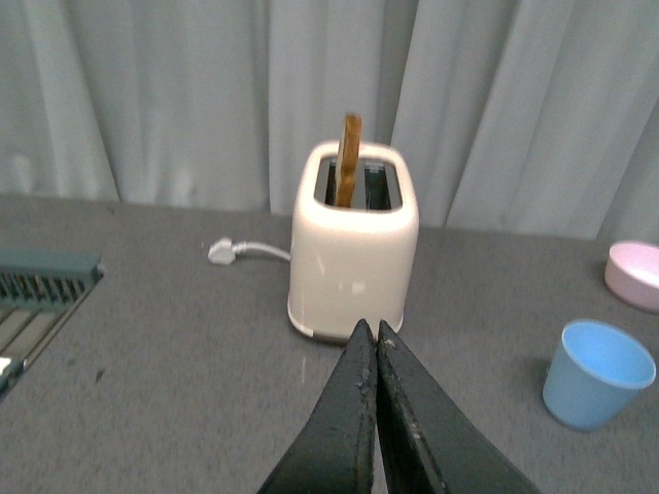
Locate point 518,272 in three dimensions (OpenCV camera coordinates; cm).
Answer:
(28.6, 2.9, 61.8)

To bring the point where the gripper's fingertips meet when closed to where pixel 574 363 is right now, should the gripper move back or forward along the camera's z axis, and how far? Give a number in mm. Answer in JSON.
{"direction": "forward", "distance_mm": 263}

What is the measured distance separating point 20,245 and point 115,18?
1.184 ft

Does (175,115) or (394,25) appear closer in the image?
(394,25)

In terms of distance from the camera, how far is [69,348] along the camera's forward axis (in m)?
0.45

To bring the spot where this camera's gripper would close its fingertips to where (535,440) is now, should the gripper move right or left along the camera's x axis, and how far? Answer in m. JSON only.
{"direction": "right", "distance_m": 0.186}

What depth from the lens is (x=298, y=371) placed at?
0.44 metres

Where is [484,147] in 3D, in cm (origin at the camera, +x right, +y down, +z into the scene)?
(23.2, -15.7, 61.0)

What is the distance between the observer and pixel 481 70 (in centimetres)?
57.4

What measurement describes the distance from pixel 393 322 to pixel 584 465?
0.22 metres

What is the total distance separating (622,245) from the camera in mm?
626

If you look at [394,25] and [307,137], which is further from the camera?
[307,137]

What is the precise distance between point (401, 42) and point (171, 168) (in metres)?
0.42

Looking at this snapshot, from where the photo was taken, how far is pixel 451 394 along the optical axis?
16.77 inches

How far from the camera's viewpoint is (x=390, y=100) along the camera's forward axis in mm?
620

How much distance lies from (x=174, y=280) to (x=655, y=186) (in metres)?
0.76

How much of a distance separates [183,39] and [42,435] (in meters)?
0.52

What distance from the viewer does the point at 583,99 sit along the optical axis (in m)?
0.58

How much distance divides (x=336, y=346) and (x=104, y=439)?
0.24 meters

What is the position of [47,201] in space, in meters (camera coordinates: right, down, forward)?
(-0.503, -0.093, 0.729)

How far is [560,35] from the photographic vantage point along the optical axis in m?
0.52

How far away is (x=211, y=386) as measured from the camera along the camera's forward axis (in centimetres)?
41.7

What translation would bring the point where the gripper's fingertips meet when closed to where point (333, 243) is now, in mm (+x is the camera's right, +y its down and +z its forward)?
(-6, -28, 292)

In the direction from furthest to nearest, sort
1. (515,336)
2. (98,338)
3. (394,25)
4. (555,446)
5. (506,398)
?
(394,25) → (515,336) → (98,338) → (506,398) → (555,446)

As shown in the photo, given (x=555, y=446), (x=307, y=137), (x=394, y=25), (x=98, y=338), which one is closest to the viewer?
(x=555, y=446)

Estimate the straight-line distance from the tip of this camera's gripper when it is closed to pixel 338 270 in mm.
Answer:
307

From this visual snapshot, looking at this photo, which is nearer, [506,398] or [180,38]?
[506,398]
